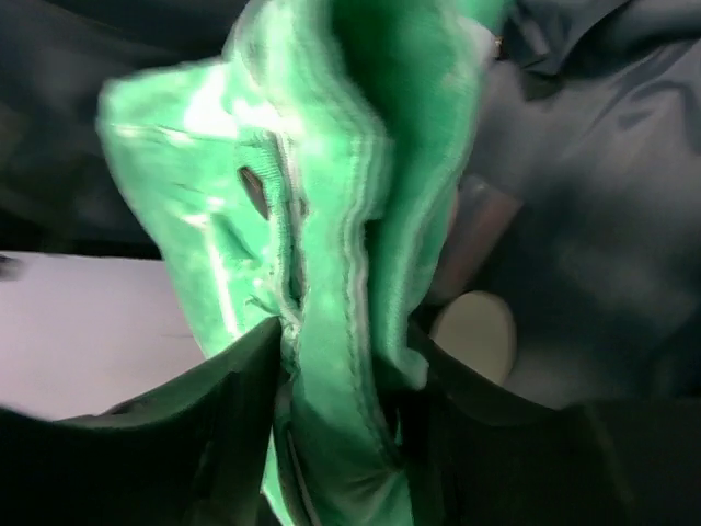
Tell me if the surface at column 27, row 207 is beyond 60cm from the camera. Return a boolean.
false
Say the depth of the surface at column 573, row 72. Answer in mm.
318mm
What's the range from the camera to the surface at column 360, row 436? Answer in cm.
9.3cm
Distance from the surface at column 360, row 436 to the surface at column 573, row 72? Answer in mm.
331mm
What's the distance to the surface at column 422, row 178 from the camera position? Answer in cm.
8.7cm
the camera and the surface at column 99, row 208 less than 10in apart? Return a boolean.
false
